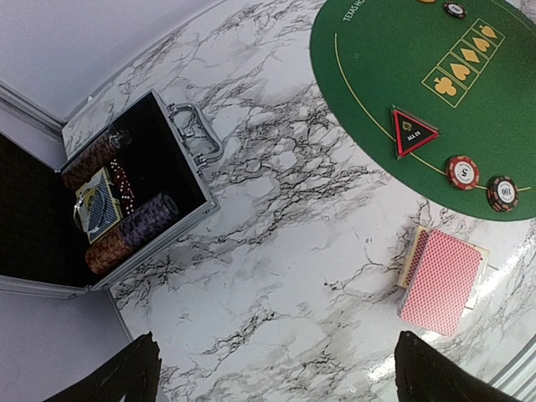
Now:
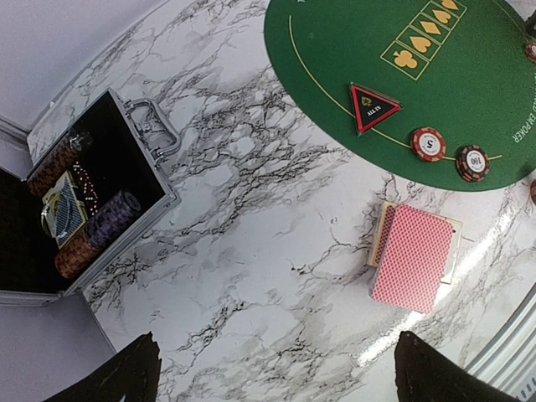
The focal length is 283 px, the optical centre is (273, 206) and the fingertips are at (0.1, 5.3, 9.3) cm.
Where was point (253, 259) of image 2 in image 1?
[287, 271]
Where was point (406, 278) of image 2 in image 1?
[434, 301]
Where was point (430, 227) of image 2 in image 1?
[459, 253]
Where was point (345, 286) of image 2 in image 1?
[374, 304]
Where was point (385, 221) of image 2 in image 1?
[418, 245]
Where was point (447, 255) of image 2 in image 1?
[473, 282]
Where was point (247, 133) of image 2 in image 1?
[290, 148]
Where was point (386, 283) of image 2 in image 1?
[415, 305]
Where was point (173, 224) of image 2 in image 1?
[210, 231]
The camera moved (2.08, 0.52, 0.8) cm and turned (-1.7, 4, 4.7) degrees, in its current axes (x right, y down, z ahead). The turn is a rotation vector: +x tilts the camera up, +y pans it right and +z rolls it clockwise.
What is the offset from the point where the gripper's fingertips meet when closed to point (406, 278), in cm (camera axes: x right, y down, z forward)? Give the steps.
In image 1: (434, 301)
Lens distortion: too large to triangulate
Depth ≈ 23.2 cm
Right of the camera ≈ 12.1 cm
Down from the camera ≈ 6.5 cm
Offset = (right, down, depth) - fingertips = (12.1, 6.5, 23.2) - (0.1, 5.3, 9.3) = (12.0, 1.2, 13.9) cm
Between the fingers? no
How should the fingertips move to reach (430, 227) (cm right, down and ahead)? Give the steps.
In image 1: (459, 253)
Lens distortion: too large to triangulate
Depth ≈ 23.6 cm
Right of the camera ≈ 14.6 cm
Down from the camera ≈ 1.9 cm
Offset = (right, down, depth) - fingertips = (14.6, 1.9, 23.6) - (0.1, 5.3, 9.3) = (14.5, -3.4, 14.3) cm
Between the fingers? no
